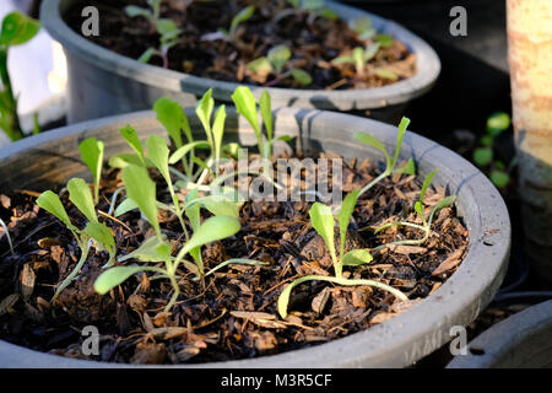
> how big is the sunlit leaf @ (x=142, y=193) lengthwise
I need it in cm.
3.6 centimeters.
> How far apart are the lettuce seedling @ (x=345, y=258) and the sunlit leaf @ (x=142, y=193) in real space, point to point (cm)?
10.9 centimeters.
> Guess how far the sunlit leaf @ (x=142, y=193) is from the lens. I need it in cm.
45.0 centimeters.
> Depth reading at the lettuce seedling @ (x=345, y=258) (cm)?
48.2 centimeters.
